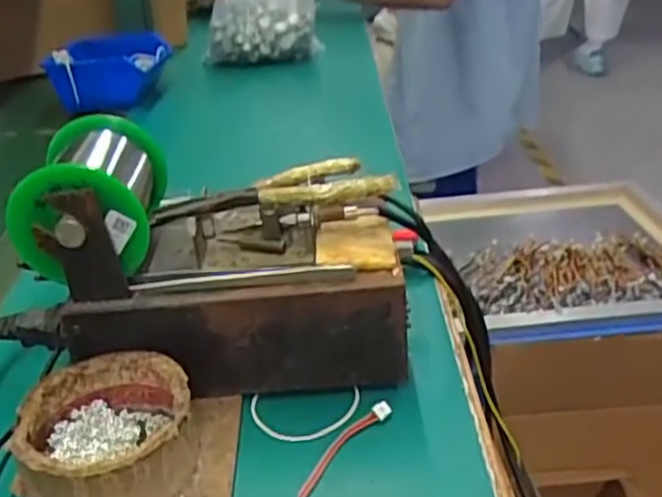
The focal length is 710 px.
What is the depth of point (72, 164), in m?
0.355
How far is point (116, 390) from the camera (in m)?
0.327
